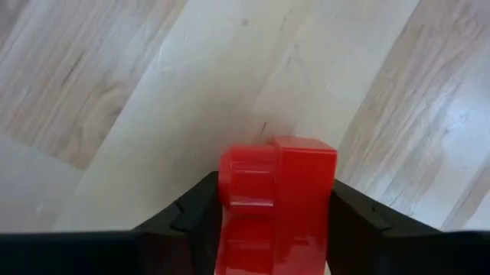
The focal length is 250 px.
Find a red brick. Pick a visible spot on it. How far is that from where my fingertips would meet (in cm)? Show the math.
Where the fingertips would meet: pixel (269, 183), depth ≈ 11.0 cm
Red brick: pixel (277, 200), depth ≈ 8.0 cm
Ahead = object depth - fingertip depth = 8.0 - 11.0 = -3.0 cm
Right of the fingertips ≈ 0.0 cm
Down from the fingertips ≈ 0.1 cm
Distance = √(ahead² + right² + down²) = √((-3.0)² + 0.0² + 0.1²) = 3.0 cm
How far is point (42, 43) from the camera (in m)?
0.087
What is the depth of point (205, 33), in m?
0.098
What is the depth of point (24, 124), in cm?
8.9
